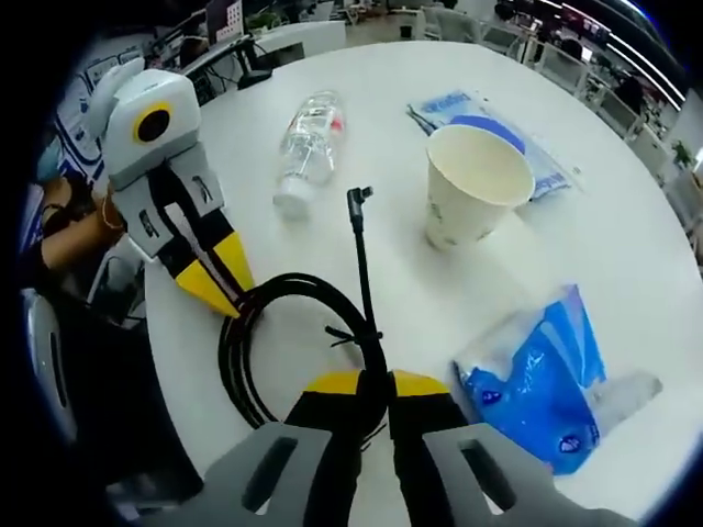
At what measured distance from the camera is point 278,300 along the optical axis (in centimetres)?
17.6

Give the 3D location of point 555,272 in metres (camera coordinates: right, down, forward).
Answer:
(0.174, 0.005, 0.176)

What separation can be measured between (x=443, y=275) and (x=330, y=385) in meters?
0.13

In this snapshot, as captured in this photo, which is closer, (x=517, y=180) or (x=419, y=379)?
(x=419, y=379)

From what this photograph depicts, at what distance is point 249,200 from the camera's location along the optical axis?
222 millimetres

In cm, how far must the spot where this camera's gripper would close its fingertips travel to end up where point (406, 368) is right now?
3.3

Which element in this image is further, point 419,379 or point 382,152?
point 382,152

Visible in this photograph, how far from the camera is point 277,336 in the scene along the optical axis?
16.5 centimetres

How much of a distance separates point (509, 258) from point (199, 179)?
26.2 centimetres

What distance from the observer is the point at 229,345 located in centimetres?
14.4

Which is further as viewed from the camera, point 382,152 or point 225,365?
point 382,152

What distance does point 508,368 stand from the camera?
116mm

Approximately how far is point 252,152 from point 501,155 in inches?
11.75

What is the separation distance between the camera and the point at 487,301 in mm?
170

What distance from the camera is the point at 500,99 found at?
315mm

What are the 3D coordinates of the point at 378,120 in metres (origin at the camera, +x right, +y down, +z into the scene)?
(0.005, -0.199, 0.270)

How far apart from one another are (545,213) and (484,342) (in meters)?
0.17

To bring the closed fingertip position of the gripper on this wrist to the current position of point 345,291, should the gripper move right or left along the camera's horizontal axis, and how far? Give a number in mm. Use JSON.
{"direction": "left", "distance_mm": 34}

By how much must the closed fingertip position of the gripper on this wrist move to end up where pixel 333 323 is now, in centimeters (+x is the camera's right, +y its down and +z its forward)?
(-4.2, -1.4, 4.0)

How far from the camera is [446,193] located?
123mm

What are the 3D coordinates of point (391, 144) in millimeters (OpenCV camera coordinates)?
(20, -144, 246)

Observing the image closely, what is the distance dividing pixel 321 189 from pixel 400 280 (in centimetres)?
12.2

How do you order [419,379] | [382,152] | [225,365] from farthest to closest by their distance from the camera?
1. [382,152]
2. [225,365]
3. [419,379]

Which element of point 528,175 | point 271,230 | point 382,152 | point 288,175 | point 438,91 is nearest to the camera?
point 528,175

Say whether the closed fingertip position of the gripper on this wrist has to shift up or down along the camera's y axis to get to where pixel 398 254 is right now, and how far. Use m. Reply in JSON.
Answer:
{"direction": "up", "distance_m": 0.066}

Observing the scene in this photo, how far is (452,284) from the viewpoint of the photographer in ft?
0.58

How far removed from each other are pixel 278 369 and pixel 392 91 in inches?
16.47
